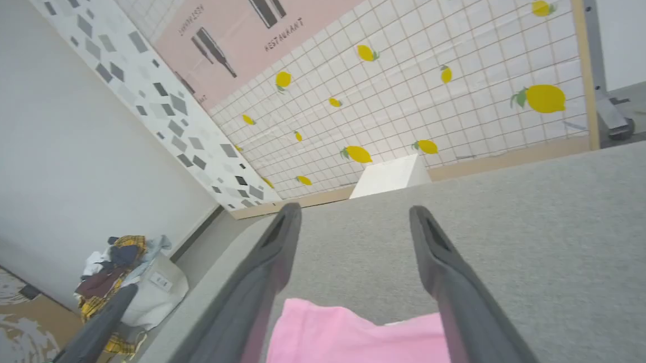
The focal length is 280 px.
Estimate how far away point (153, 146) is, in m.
1.74
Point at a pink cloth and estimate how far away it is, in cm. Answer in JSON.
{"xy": [335, 352], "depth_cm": 23.6}
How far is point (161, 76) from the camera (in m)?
1.17
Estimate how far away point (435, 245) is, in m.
0.09
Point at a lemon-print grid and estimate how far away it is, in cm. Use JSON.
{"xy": [397, 111], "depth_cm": 86.8}
